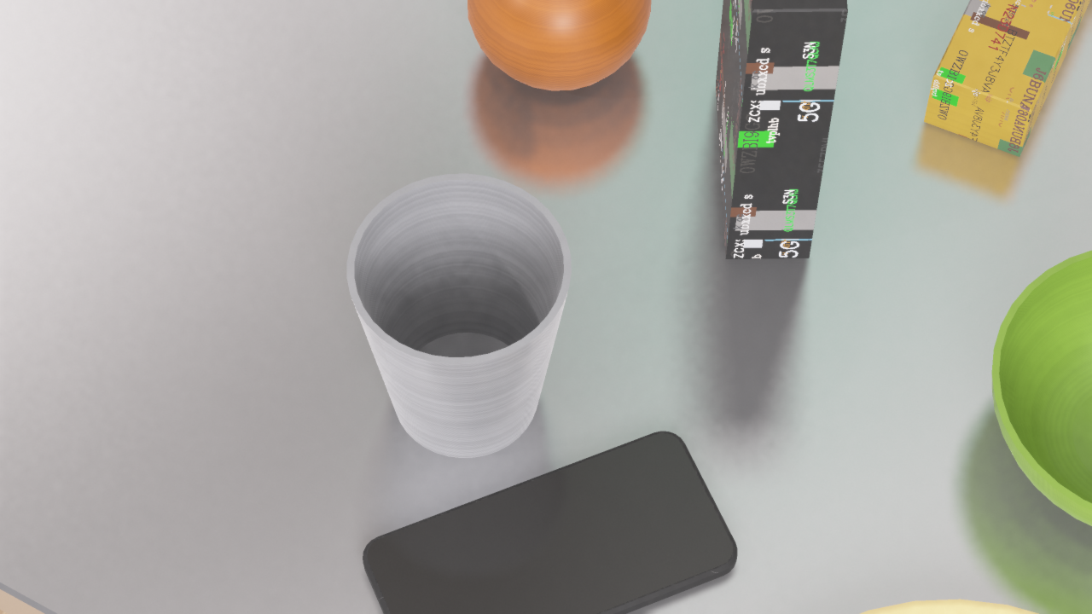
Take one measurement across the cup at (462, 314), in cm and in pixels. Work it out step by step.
Actual span ≈ 8.5 cm
Edges: (348, 284), (555, 339)
Apparent span = √((555 − 348)² + (339 − 284)²) = 214 px
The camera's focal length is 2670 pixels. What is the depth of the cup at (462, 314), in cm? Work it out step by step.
Depth = focal length × actual span ÷ apparent span = 2670 × 8.5 ÷ 214 = 106.1 cm
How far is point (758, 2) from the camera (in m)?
1.03
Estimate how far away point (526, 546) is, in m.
1.10
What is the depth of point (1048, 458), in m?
1.12
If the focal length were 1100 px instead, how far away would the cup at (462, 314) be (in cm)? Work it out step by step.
Depth = focal length × actual span ÷ apparent span = 1100 × 8.5 ÷ 214 = 43.7 cm
